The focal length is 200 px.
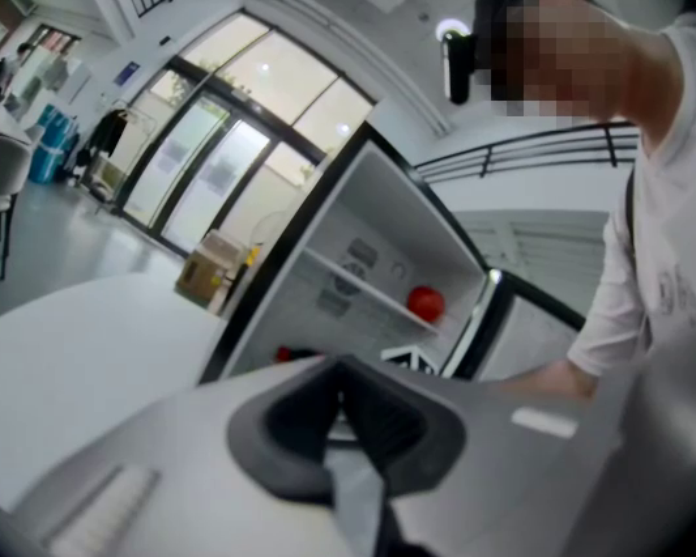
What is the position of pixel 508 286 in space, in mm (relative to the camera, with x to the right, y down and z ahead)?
(331, 24, 347)

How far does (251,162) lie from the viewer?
255.0 cm

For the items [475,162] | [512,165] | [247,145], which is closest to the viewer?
[512,165]

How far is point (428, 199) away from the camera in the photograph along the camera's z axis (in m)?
0.275

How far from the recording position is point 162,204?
208.9 centimetres

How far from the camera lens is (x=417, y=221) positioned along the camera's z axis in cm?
33.6

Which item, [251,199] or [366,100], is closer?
[251,199]

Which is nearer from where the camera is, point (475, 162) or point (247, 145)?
point (475, 162)

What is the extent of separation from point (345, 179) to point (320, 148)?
11.387ft

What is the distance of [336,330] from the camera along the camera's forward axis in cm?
49.4

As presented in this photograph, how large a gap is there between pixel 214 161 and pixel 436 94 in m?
4.357

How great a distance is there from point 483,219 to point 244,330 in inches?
93.96

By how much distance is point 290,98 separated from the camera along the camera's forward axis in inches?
96.43

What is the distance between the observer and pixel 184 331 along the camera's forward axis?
0.392 m

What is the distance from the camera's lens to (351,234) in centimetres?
45.5

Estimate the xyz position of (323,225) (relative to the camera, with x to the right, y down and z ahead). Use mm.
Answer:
(-54, -117, 419)

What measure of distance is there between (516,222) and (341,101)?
3.537 m

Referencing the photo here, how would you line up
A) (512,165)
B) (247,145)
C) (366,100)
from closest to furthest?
(512,165) < (247,145) < (366,100)

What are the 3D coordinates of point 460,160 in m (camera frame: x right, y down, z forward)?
(1.766, -1.782, 2.498)

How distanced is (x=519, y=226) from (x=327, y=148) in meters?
3.151

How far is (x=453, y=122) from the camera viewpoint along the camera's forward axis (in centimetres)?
299.0

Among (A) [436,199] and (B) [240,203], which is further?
(B) [240,203]

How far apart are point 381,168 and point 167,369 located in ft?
1.798
